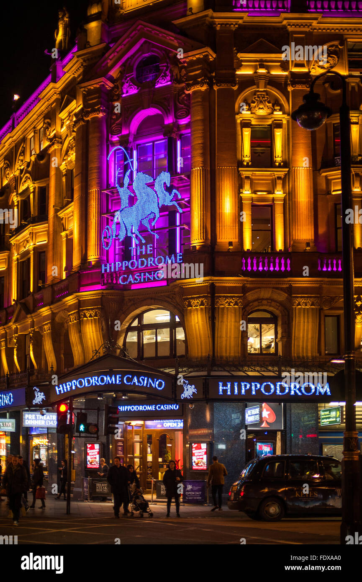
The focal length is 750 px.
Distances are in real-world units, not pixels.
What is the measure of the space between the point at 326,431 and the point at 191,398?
224 inches

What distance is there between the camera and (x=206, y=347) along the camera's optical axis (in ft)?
98.0

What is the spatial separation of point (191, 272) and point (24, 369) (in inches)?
681

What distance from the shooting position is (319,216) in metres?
31.3

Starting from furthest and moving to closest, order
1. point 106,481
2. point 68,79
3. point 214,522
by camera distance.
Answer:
point 68,79 > point 106,481 > point 214,522

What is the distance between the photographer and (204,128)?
31312mm

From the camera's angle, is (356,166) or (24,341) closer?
(356,166)

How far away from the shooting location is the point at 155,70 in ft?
111

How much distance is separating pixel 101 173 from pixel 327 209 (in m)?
10.3

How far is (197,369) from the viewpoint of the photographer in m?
29.7

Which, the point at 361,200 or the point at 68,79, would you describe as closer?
the point at 361,200

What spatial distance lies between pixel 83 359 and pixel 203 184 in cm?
976

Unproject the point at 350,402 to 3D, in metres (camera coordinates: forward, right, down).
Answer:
(14.38, 3.26, 2.15)

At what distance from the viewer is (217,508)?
26266 mm

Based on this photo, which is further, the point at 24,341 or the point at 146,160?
the point at 24,341

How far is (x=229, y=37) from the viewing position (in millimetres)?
32031

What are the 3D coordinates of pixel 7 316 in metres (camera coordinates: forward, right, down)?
(45.47, -10.57, 1.54)

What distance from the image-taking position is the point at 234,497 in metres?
22.7

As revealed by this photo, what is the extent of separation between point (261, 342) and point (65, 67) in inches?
707

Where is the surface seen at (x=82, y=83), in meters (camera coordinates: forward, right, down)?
(34.81, -4.58, -9.69)

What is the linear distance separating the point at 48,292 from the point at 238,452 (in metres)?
13.6

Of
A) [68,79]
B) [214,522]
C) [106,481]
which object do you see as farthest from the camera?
[68,79]

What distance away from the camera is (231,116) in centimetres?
3142
